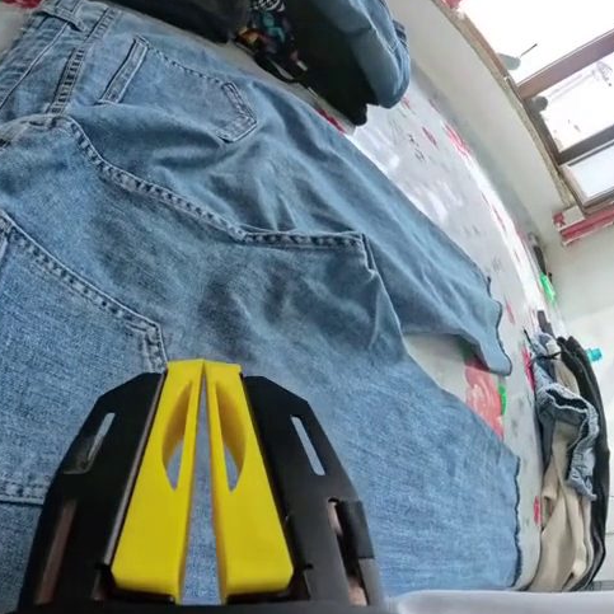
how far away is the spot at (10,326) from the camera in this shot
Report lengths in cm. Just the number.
14.9
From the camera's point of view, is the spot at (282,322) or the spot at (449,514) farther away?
spot at (449,514)
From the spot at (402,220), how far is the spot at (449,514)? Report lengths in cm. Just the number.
48.8
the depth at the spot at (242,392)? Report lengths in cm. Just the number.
10.3
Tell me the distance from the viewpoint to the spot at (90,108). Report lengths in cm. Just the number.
22.6
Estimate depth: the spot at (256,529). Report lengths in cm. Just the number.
6.3
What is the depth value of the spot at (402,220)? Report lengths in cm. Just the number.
66.0
